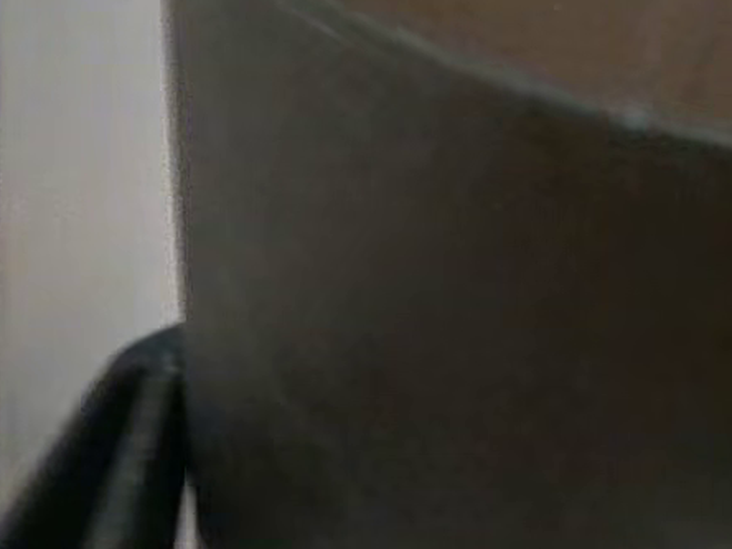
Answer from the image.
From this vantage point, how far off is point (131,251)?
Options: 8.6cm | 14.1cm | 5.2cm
14.1cm
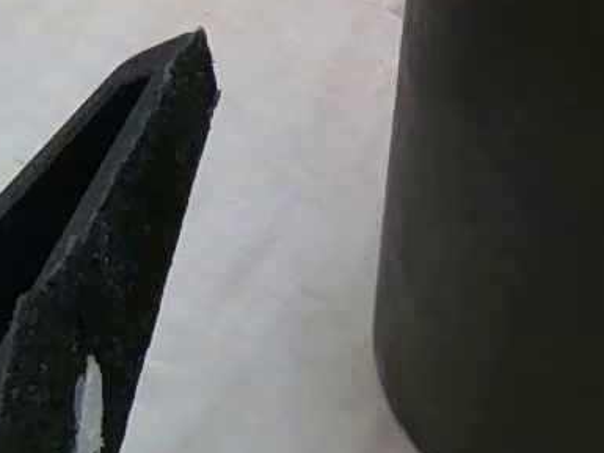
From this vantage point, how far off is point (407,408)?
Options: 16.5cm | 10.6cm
16.5cm
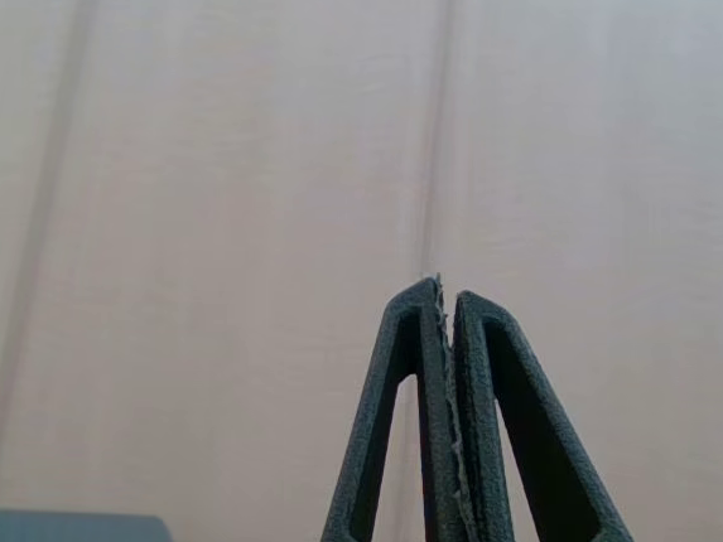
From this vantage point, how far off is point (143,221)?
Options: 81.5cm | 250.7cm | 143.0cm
81.5cm
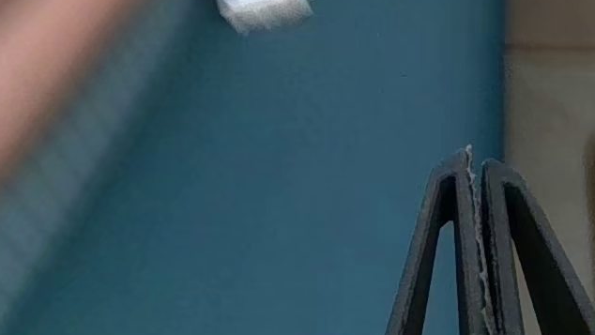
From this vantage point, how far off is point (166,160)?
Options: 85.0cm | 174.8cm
85.0cm
